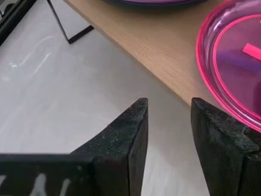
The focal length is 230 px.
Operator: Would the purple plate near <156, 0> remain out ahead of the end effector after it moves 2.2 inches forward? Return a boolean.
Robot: true
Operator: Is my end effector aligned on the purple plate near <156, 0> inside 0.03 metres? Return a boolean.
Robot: false
